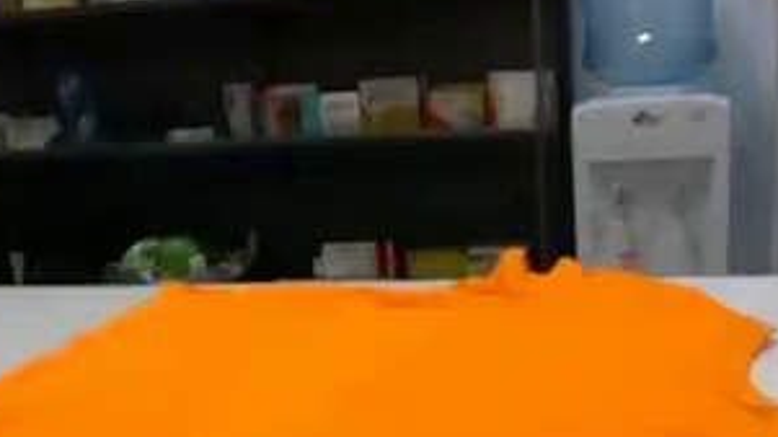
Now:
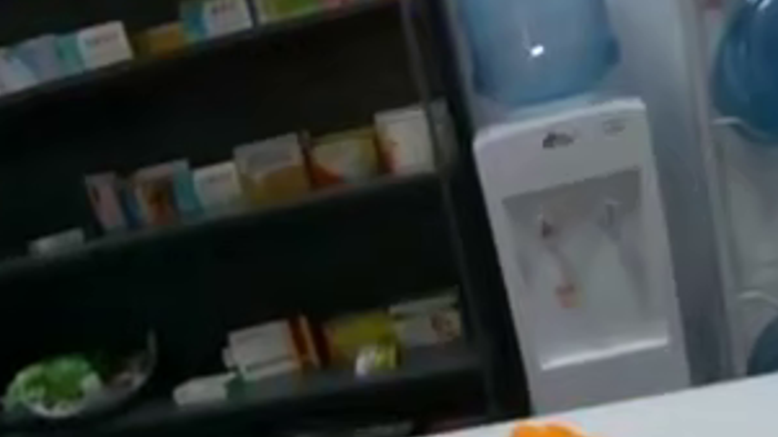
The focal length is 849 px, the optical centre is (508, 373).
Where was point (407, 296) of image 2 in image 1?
[485, 240]
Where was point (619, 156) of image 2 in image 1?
[697, 143]
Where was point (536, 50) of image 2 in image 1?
[642, 37]
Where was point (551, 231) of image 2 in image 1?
[626, 199]
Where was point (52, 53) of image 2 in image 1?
out of view
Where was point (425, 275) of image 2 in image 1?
[505, 225]
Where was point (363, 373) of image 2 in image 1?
hidden
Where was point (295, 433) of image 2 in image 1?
hidden
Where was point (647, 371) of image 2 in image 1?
hidden
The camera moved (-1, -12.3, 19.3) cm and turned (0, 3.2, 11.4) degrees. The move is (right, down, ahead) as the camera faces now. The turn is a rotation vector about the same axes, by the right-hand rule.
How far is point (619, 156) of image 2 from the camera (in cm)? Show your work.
In image 1: (697, 143)
Lens distortion: small
With the camera's turn undone = (697, 143) rotated by (0, -3.2, -11.4) degrees = (600, 117)
Parallax in y = 117 - 156 = -39 px
Pixels from centre = 117 - 373 = -256 px
Depth = (focal length × move down - pixels from centre × move ahead) / parallax = (849 × (-12.3) - (-256) × 19.3) / (-39) = (-10442.7 - (-4940.8)) / (-39) = -5501.9 / (-39) = 141.1 cm
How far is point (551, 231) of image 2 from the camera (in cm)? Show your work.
In image 1: (626, 199)
Lens distortion: small
With the camera's turn undone = (626, 199) rotated by (0, -3.2, -11.4) degrees = (542, 185)
Parallax in y = 185 - 231 = -46 px
Pixels from centre = 185 - 373 = -188 px
Depth = (focal length × move down - pixels from centre × move ahead) / parallax = (849 × (-12.3) - (-188) × 19.3) / (-46) = (-10442.7 - (-3628.4)) / (-46) = -6814.3 / (-46) = 148.1 cm
